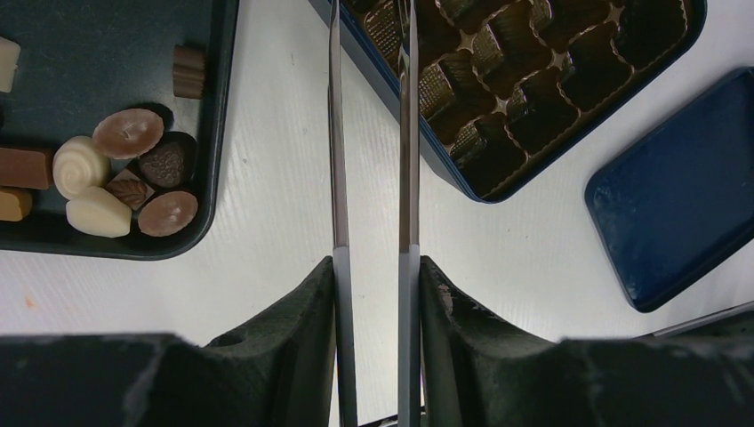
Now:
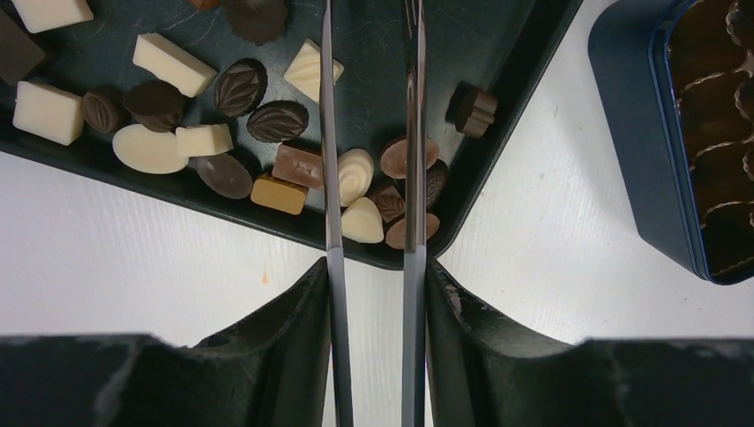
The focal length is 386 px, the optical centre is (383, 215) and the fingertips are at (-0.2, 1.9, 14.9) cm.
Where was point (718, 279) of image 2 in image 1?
[488, 200]
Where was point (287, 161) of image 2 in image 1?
out of view
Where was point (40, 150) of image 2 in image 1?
out of view
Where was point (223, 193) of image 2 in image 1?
out of view
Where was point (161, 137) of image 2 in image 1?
out of view
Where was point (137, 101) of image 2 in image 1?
out of view
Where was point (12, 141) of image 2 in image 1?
out of view
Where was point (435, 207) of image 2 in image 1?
[186, 183]
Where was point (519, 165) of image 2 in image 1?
[275, 122]
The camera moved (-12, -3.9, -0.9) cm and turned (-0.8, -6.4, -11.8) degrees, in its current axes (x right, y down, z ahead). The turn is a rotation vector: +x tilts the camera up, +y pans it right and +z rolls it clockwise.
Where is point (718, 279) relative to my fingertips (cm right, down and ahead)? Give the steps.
In image 1: (488, 200)
Lens distortion: small
Without the rotation = (488, 200) rotated by (0.8, 6.4, 11.8) degrees = (537, 221)
Parallax in x = 537 - 718 = -181 px
Pixels from centre = 537 - 383 = 154 px
Depth = (focal length * move right - pixels from centre * move ahead) / parallax = (386 * (-12) - 154 * (-0.9)) / (-181) = (-4632 - (-138.6)) / (-181) = -4493.4 / (-181) = 24.8 cm
Right of the camera: about 21.9 cm
Down from the camera: about 4.2 cm
Offset = (right, down, depth) - fingertips = (21.9, 4.2, 24.8) - (-0.2, 1.9, 14.9) = (22.1, 2.3, 9.9) cm
If I closed now, would that point be between the fingertips? no
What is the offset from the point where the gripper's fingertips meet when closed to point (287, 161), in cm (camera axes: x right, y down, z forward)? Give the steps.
In image 1: out of view, so can't triangulate
Depth: about 22.8 cm
Right of the camera = (x - centre x) * depth / focal length = (287 - 383) * 22.8 / 386 = -5.7 cm
Down from the camera = (y - centre y) * depth / focal length = (161 - 215) * 22.8 / 386 = -3.2 cm
Offset = (right, down, depth) - fingertips = (-5.7, -3.2, 22.8) - (-0.2, 1.9, 14.9) = (-5.5, -5.1, 7.9) cm
If I closed now, would that point be between the fingertips? no
